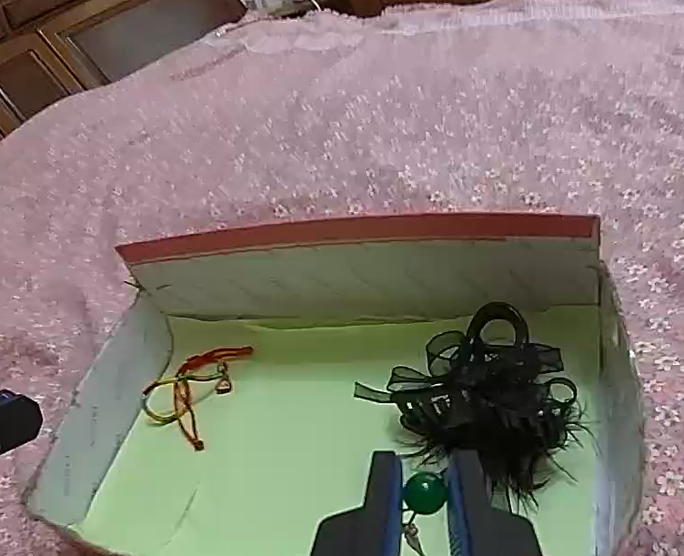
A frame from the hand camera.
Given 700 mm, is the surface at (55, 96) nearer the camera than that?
nope
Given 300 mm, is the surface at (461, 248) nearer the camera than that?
yep
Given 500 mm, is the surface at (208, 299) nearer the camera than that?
yep
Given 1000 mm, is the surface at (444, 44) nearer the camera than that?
yep
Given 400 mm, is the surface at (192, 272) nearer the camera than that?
yep
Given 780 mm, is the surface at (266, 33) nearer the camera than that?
nope
